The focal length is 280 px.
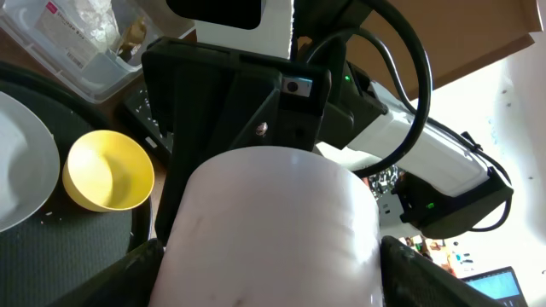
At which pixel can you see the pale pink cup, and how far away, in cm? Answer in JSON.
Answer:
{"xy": [273, 230], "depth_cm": 7.2}

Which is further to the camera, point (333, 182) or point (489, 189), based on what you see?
point (489, 189)

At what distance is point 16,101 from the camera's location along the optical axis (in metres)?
0.341

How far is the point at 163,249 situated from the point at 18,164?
14.22 inches

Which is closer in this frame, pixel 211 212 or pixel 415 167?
pixel 211 212

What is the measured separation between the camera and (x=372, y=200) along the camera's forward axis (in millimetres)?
94

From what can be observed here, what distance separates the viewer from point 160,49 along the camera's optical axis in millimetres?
131

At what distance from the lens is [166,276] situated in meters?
0.077

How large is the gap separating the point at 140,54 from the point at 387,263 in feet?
2.070

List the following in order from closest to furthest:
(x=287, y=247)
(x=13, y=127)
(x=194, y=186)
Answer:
(x=287, y=247) → (x=194, y=186) → (x=13, y=127)

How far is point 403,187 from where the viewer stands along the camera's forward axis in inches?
16.06

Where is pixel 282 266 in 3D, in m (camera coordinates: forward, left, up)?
(0.067, -0.002, -0.027)

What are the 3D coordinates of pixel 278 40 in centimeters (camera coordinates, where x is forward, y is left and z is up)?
(12.9, -0.2, 5.3)

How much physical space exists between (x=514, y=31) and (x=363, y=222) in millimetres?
983

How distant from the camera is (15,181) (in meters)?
0.324

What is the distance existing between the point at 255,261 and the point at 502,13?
3.223ft

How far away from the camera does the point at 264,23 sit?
0.123 meters

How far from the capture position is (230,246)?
7.1cm
